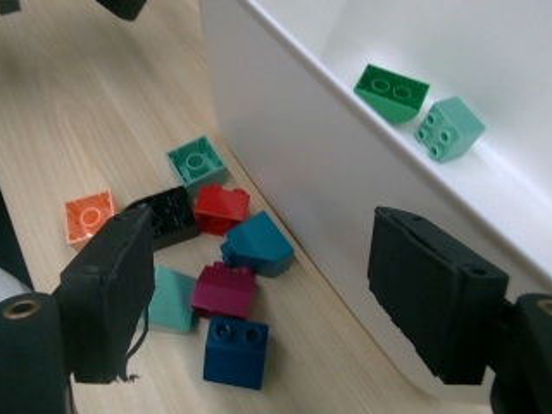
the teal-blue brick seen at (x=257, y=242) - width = 1.3 inches.
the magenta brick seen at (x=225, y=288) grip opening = 1.3 inches.
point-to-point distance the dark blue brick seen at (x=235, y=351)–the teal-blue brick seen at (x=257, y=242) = 2.4 inches.
